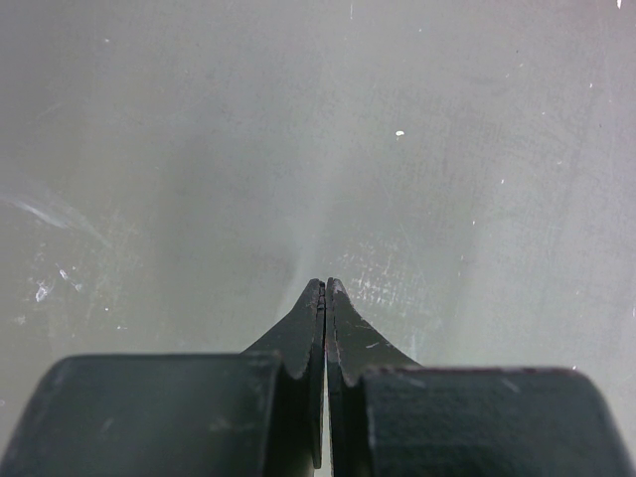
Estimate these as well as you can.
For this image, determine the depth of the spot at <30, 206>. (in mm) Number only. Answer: 147
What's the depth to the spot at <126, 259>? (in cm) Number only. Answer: 15.7
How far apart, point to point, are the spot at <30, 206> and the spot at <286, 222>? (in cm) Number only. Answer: 10.0
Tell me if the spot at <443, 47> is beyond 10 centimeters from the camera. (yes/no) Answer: Yes
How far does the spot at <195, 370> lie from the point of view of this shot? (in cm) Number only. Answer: 3.4
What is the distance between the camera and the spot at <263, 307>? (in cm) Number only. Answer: 17.3
